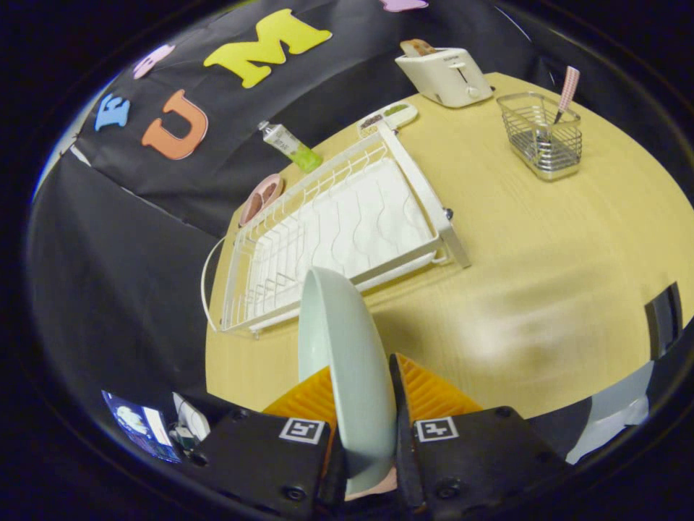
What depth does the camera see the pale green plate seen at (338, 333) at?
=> 10.0 cm, roughly.
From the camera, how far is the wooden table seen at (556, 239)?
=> About 16.5 cm from the camera.
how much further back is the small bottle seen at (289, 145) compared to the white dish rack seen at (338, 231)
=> I'd say 12.5 cm.
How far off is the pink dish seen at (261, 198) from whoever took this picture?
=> Looks like 71.1 cm.
